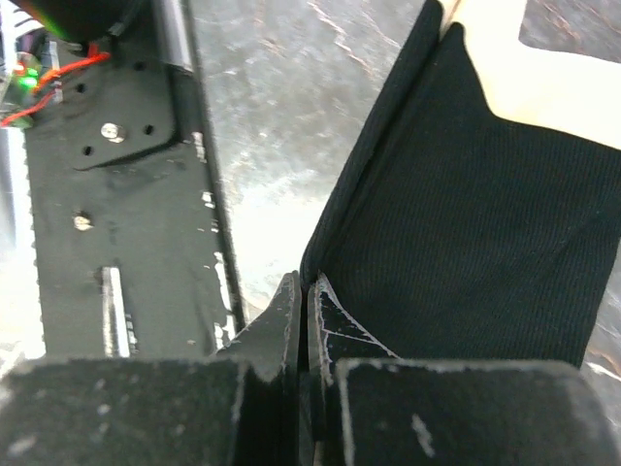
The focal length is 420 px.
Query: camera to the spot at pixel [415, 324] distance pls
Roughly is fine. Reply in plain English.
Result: The spot at pixel [415, 324] is at a depth of 18 centimetres.
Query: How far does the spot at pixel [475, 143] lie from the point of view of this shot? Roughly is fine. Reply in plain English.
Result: The distance from the camera to the spot at pixel [475, 143] comes out to 18 centimetres.
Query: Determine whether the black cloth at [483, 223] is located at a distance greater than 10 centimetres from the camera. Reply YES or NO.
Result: YES
